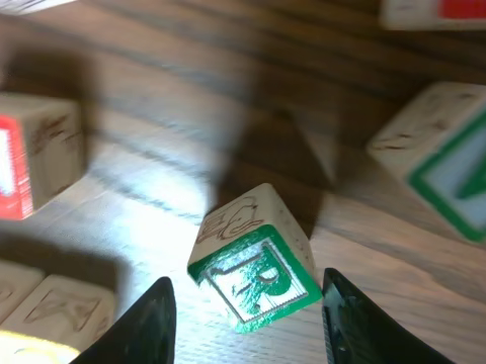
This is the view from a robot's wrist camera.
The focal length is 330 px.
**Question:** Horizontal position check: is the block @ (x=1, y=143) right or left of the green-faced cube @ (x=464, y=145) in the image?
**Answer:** Left.

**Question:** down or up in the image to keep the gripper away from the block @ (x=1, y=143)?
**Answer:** Down.

